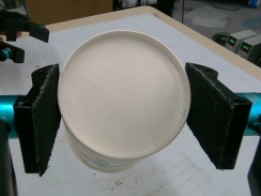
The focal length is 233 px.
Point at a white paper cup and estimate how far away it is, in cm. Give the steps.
Location: (123, 98)
Opposite edges: (88, 40), (153, 153)
Span in the image = √((153 − 88)² + (153 − 40)²) = 130 px
Real span ≈ 5.4 cm
Depth = focal length × real span / span in the image = 233 × 5.4 / 130 = 9.7 cm
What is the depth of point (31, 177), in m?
0.283
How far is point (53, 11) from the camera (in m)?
1.814
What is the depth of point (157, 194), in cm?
26.9
